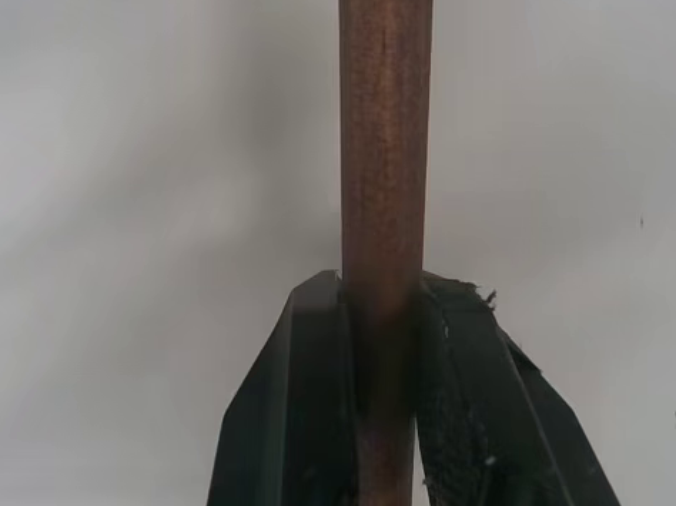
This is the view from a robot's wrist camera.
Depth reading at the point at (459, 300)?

81 mm

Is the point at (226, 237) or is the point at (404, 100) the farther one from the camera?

the point at (226, 237)

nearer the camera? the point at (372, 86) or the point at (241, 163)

the point at (372, 86)

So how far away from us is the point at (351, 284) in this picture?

84 mm

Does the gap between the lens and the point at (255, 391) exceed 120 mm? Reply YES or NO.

NO

